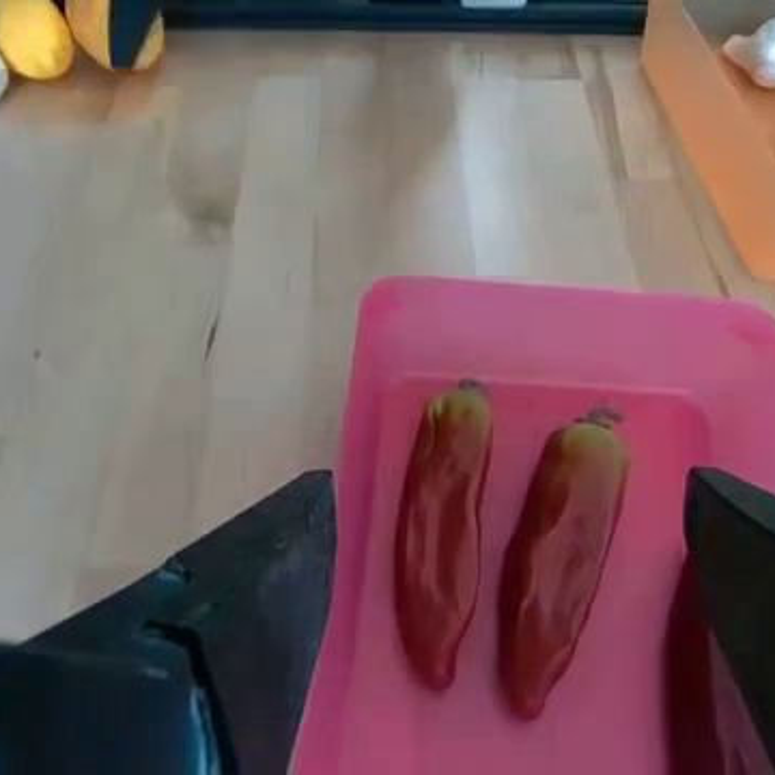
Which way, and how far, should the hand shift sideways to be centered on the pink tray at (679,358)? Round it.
11 cm to the right

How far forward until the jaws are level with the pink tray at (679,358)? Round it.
23 cm

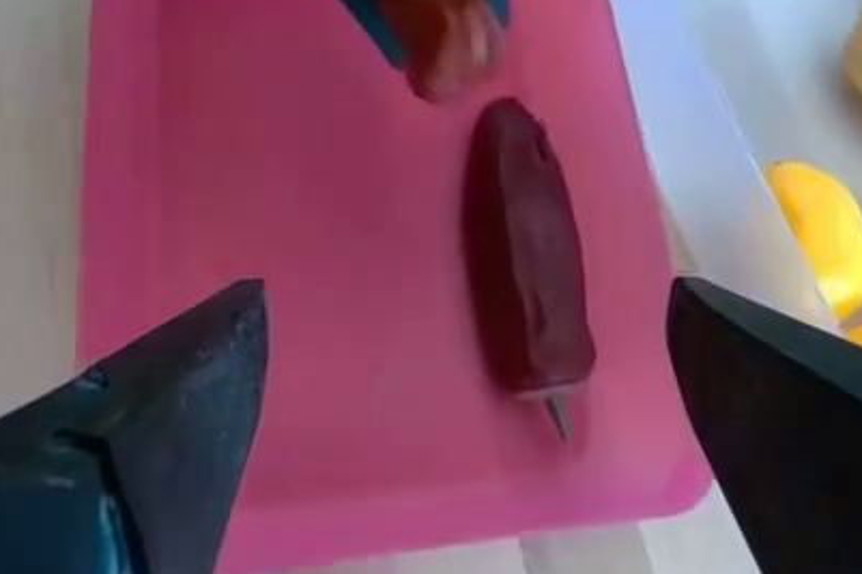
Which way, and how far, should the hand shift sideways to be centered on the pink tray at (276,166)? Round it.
6 cm to the left

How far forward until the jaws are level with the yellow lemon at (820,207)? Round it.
16 cm

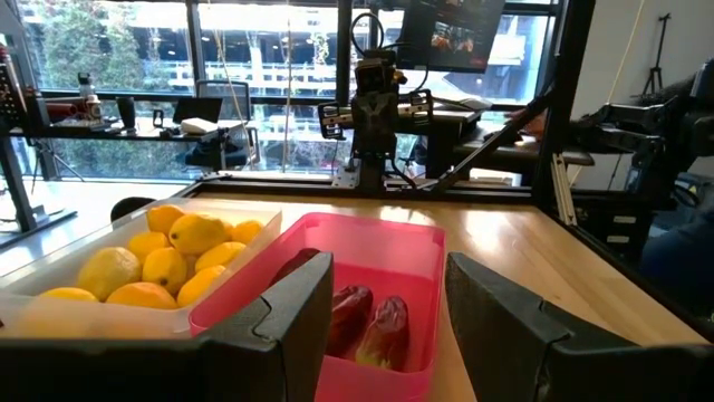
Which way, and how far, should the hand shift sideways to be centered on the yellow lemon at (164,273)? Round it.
22 cm to the left

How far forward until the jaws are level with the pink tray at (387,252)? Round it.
32 cm

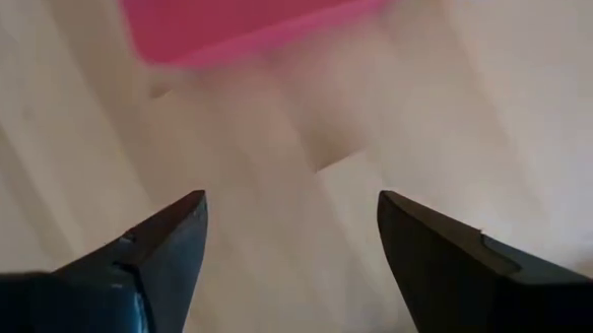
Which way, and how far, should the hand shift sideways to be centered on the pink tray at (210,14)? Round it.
6 cm to the left

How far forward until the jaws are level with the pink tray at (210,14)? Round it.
19 cm

